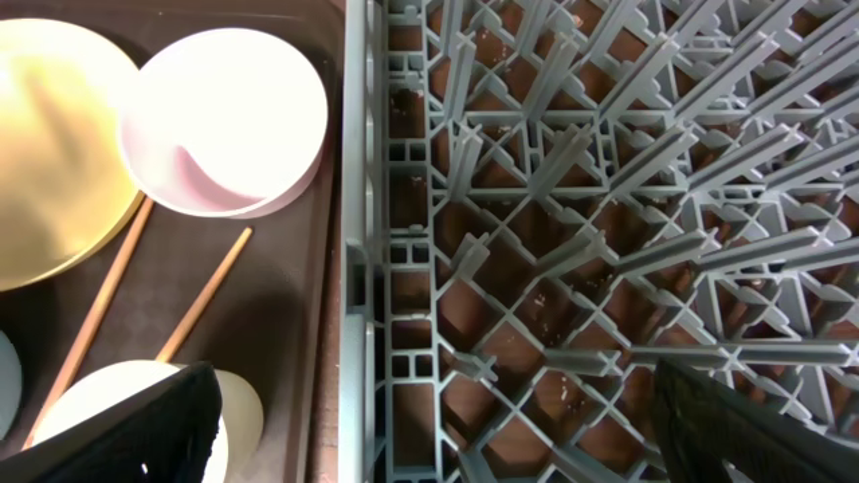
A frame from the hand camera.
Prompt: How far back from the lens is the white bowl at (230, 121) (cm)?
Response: 29.2 centimeters

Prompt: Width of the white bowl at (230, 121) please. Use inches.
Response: 4.7 inches

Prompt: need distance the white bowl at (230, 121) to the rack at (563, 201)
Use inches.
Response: 9.0 inches

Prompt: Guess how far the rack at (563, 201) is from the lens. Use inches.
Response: 11.4 inches

